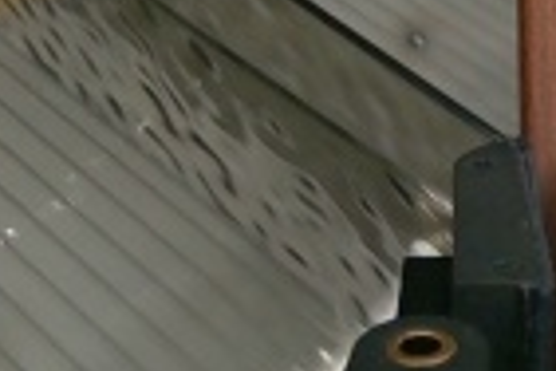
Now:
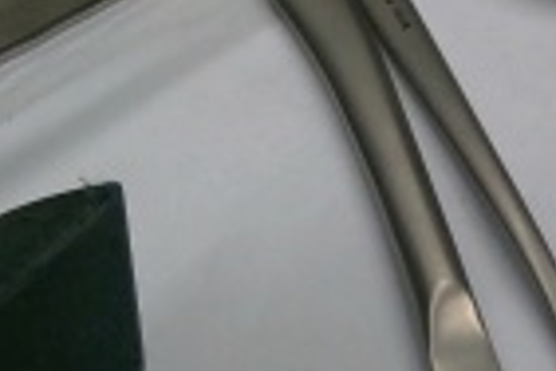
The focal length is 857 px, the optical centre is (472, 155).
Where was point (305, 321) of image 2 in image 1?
out of view
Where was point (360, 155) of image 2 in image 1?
out of view
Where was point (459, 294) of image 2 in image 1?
out of view
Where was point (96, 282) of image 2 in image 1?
on the gripper
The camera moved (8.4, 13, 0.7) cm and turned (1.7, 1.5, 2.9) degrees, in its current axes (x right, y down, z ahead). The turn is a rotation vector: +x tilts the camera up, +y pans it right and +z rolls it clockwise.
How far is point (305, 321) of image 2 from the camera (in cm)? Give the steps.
In image 1: out of view, so can't triangulate
Depth by eye ≈ 15.3 cm
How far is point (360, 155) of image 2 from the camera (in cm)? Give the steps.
In image 1: out of view, so can't triangulate
Depth by eye ≈ 18.1 cm
